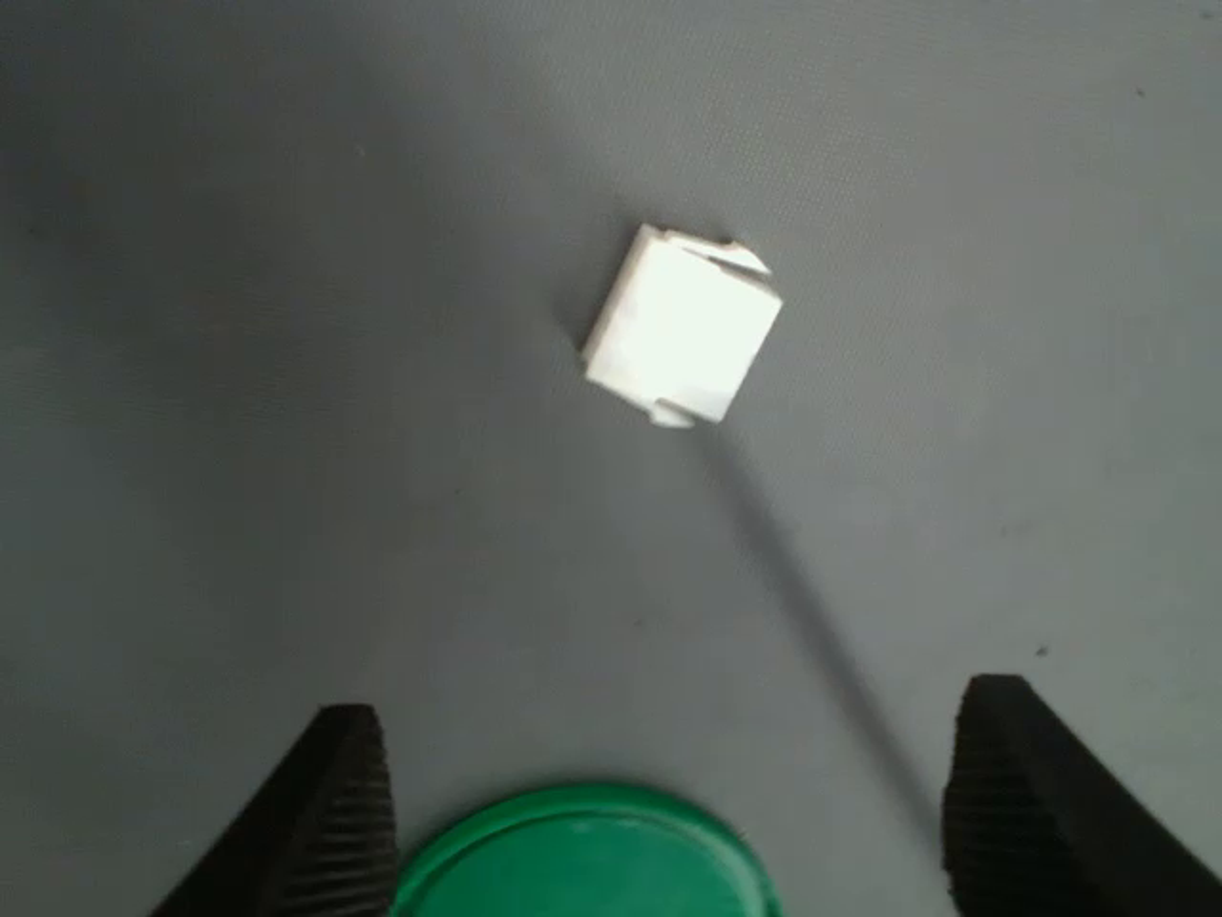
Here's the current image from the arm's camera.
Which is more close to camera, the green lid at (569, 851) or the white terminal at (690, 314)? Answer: The white terminal, by the look of it.
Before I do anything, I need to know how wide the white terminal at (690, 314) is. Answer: I'd estimate 0.025 meters.
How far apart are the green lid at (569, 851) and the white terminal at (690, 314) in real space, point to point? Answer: Around 0.112 meters.
